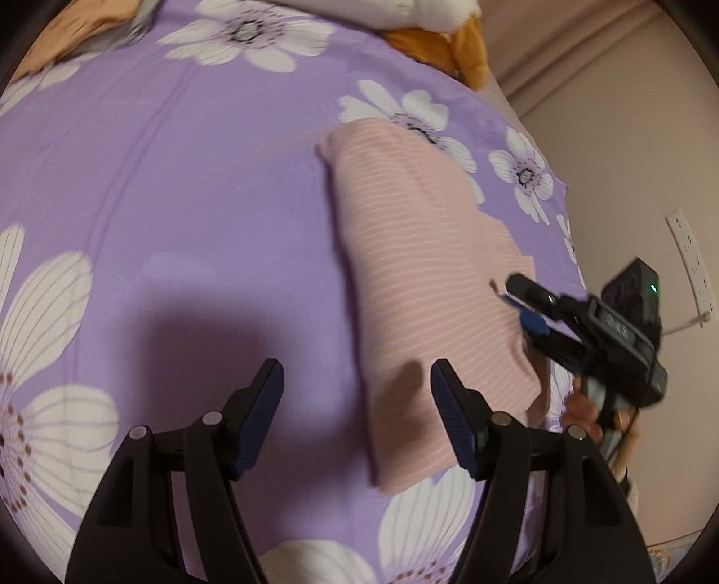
The purple floral bedsheet at 180,180 has a depth from the camera of 14.3 centimeters.
The distance from the camera to point 197,303 comes out to 12.6 centimeters.
The distance from the camera to point 444,320 comes out to 15.5 centimeters.
Checking point 192,262 against point 317,244, the one with less depth is point 192,262.
Point 514,240 appears at a camera distance of 35.8 centimeters.
